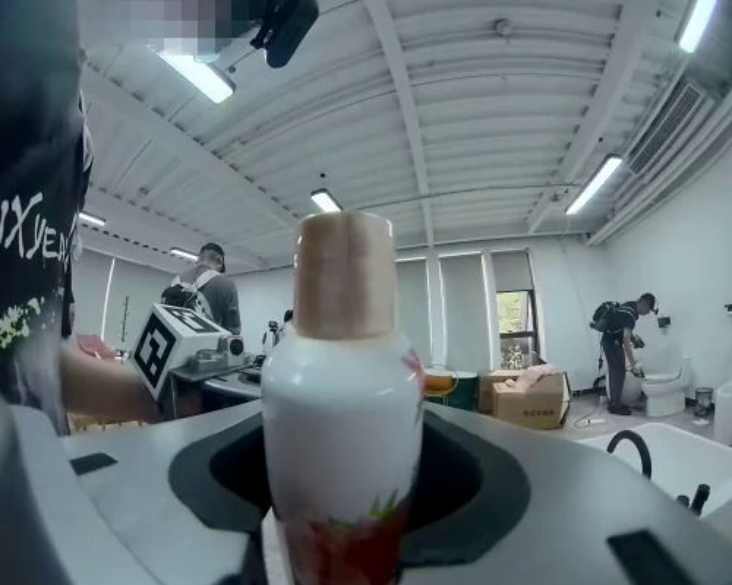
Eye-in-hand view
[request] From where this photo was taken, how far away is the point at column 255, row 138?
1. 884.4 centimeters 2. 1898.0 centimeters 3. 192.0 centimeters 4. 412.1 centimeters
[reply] 3. 192.0 centimeters
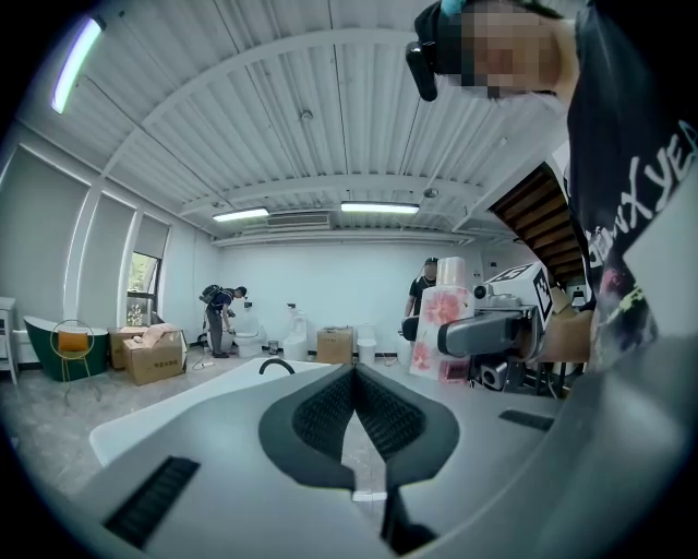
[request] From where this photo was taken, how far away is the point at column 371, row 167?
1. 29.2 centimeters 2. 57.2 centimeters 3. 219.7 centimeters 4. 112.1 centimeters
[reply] 3. 219.7 centimeters
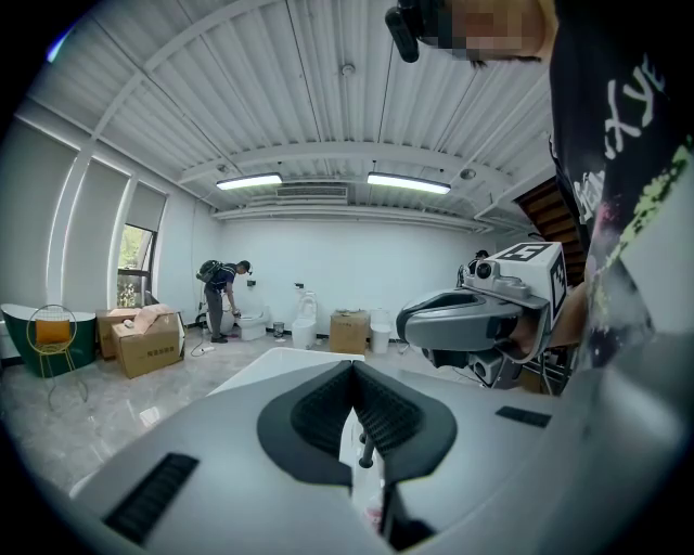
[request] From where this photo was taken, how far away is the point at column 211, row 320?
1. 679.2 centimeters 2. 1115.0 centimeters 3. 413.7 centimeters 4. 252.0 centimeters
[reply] 4. 252.0 centimeters
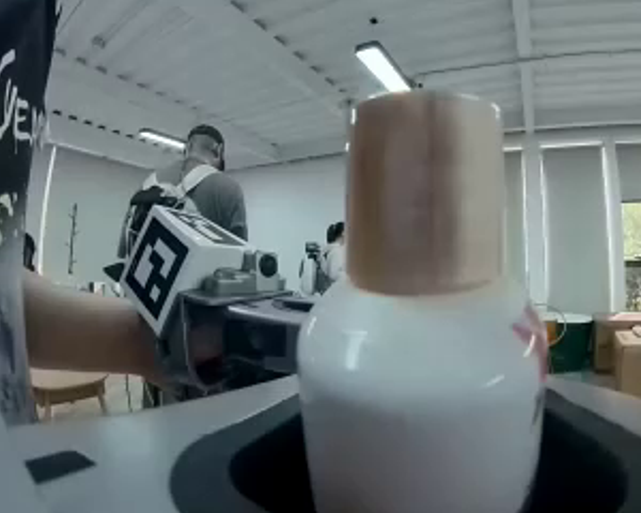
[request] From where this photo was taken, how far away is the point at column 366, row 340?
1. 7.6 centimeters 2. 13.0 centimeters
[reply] 1. 7.6 centimeters
